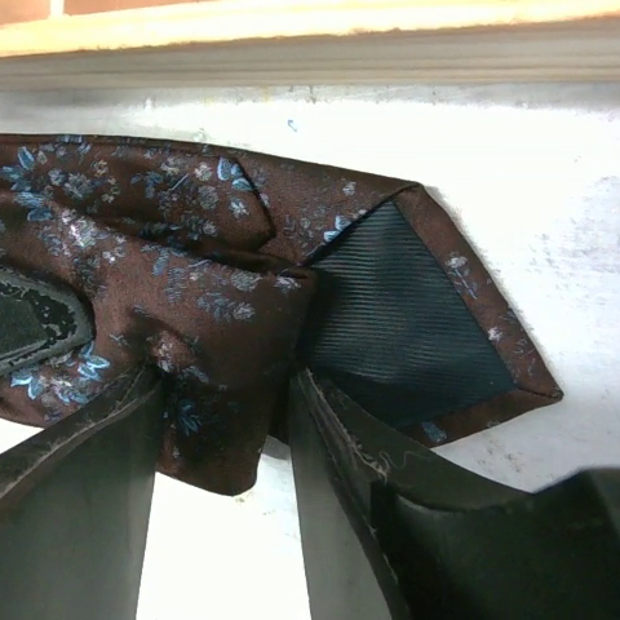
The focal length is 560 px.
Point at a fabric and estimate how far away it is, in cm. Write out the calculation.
Pixel: (189, 231)
Endpoints: (207, 488), (239, 150)
Span in pixels = √((239 − 207)² + (488 − 150)²) = 340 px
Physical span ≈ 8.9 cm
Distance from the camera = focal length × physical span / span in pixels = 560 × 8.9 / 340 = 14.7 cm
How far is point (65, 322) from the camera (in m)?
0.14
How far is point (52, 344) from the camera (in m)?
0.14
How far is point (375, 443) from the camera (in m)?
0.09
